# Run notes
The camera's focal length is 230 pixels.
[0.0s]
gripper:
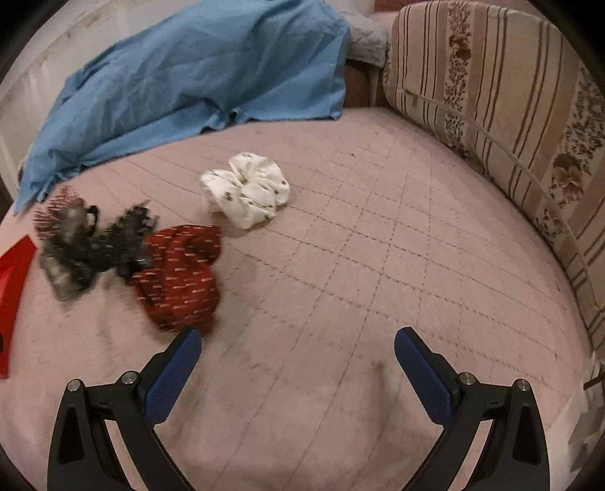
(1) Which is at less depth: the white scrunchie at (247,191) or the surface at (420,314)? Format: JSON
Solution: {"value": "surface at (420,314)"}
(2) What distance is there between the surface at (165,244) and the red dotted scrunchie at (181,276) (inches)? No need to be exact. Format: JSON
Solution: {"value_in": 1}
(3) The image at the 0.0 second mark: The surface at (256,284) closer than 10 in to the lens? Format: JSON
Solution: {"value": true}
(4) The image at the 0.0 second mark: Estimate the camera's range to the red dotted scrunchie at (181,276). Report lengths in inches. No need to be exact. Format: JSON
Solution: {"value_in": 5}
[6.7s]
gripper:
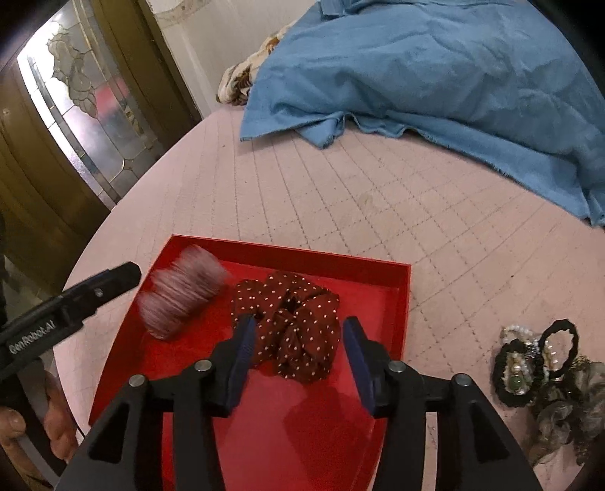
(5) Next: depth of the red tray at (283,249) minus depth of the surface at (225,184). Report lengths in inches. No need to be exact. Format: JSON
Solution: {"value_in": -5}
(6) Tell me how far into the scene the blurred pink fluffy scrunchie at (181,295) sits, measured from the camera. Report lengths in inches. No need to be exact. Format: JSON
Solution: {"value_in": 7}
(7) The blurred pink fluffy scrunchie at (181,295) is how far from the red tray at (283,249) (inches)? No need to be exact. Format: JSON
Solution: {"value_in": 4}
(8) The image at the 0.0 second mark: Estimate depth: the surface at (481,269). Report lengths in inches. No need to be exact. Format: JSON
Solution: {"value_in": 6}
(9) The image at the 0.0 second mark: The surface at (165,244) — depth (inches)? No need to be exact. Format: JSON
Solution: {"value_in": 5}
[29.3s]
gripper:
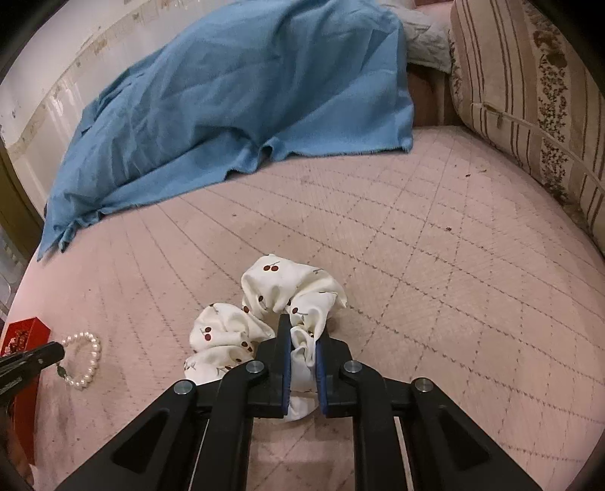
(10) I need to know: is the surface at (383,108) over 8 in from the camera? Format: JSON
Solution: {"value": true}
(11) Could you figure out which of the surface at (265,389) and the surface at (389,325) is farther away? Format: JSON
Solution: {"value": "surface at (389,325)"}
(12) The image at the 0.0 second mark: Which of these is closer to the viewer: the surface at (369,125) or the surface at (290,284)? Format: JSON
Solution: {"value": "surface at (290,284)"}
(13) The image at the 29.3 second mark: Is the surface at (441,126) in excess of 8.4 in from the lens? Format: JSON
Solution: {"value": true}
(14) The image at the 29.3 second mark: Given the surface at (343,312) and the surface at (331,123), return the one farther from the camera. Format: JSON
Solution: {"value": "surface at (331,123)"}
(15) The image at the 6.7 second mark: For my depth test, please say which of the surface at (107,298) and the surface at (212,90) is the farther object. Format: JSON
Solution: {"value": "surface at (212,90)"}
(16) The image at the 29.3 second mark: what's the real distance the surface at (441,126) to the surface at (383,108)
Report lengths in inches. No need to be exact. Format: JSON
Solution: {"value_in": 7}
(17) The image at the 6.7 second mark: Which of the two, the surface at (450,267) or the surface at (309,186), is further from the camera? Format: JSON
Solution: {"value": "surface at (309,186)"}
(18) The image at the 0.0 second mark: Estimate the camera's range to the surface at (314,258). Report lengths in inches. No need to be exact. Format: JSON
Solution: {"value_in": 7}
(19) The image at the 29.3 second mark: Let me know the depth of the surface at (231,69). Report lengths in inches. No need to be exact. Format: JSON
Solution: {"value_in": 10}
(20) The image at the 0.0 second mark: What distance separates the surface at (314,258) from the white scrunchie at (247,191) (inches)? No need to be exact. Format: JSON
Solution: {"value_in": 3}
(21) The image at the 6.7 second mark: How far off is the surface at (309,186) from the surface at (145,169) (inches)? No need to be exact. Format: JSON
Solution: {"value_in": 33}
